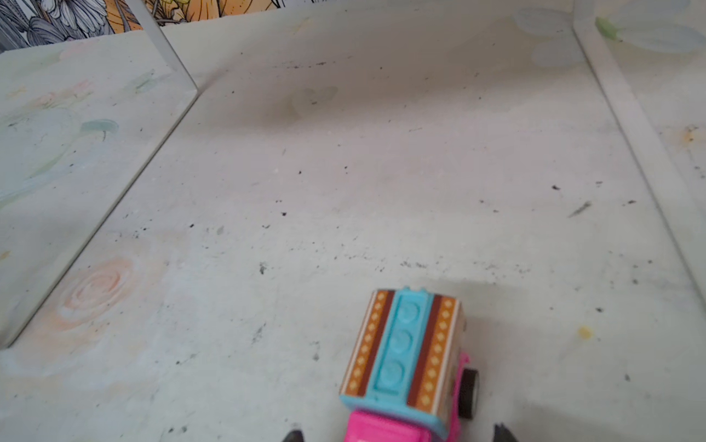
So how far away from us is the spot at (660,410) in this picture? 3.4 inches.
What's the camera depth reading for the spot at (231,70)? Around 12.9 inches.
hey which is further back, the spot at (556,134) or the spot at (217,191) The spot at (217,191) is more distant.
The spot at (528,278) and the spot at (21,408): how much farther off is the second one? Approximately 1.3 inches.
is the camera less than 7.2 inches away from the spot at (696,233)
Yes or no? yes
